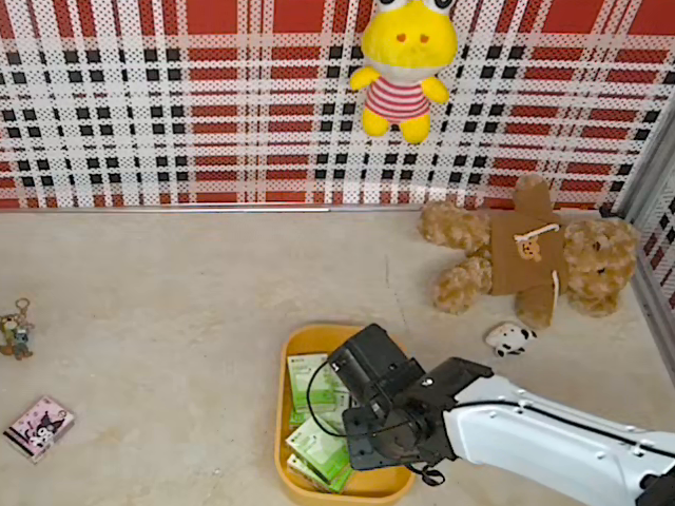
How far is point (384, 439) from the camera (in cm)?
74.6
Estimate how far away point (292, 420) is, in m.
0.972
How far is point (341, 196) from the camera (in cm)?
128.5
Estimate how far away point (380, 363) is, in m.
0.729
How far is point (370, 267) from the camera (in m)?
1.183
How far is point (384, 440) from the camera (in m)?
0.748
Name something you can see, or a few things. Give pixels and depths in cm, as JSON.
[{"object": "pink tissue pack", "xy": [44, 423], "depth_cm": 97.1}, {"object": "small keychain charm", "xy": [17, 339], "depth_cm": 107.0}]
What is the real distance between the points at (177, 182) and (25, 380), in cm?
41.2
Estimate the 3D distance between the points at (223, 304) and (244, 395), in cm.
16.1
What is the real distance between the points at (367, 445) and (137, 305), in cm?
43.6
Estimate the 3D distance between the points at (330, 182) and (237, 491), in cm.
56.1
